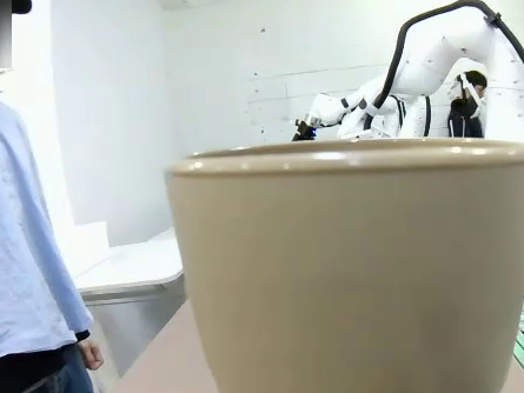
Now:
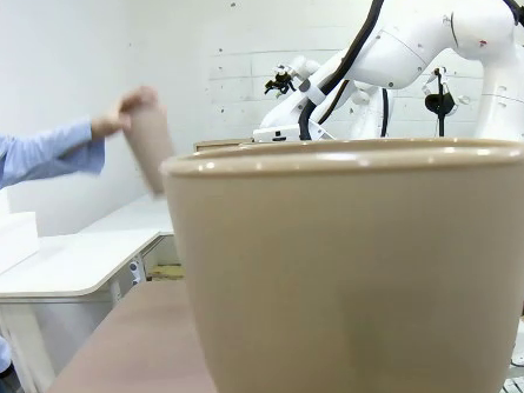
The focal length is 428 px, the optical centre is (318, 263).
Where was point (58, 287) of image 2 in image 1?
[140, 279]
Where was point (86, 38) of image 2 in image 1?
[130, 68]
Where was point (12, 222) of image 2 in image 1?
[86, 231]
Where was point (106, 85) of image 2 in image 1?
[152, 112]
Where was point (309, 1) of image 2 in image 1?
[334, 22]
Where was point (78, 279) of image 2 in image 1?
[156, 272]
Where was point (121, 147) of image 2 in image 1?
hidden
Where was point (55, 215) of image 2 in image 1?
[116, 232]
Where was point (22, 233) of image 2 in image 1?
[96, 240]
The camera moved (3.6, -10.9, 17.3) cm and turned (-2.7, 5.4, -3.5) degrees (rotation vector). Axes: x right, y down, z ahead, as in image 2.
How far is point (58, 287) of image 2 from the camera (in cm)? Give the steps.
In image 1: (140, 279)
Lens distortion: too large to triangulate
Depth by eye ≈ 97.7 cm
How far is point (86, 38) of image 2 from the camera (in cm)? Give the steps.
In image 1: (130, 68)
Lens distortion: too large to triangulate
Depth by eye ≈ 212.2 cm
